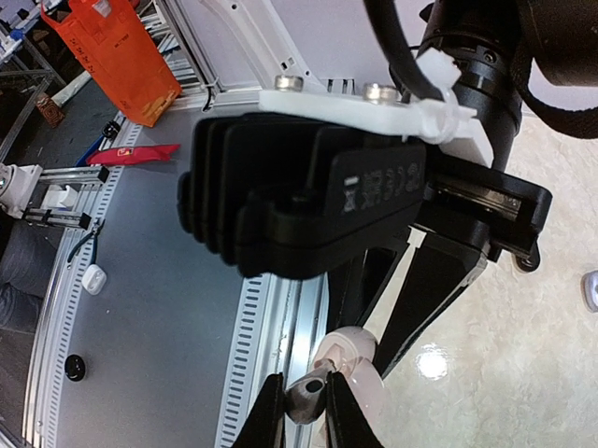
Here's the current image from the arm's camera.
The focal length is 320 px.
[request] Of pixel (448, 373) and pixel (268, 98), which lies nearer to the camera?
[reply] pixel (268, 98)
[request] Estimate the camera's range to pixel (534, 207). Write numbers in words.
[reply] eight centimetres
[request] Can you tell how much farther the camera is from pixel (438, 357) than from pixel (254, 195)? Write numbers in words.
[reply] thirty-one centimetres
